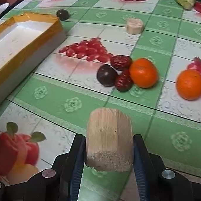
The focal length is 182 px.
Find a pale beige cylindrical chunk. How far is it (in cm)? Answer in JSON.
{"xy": [109, 143], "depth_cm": 9.9}
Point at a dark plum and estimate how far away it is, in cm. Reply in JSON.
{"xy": [107, 76], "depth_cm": 22.1}
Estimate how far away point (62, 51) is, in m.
0.292
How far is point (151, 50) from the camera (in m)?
0.259
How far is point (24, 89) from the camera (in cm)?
25.5
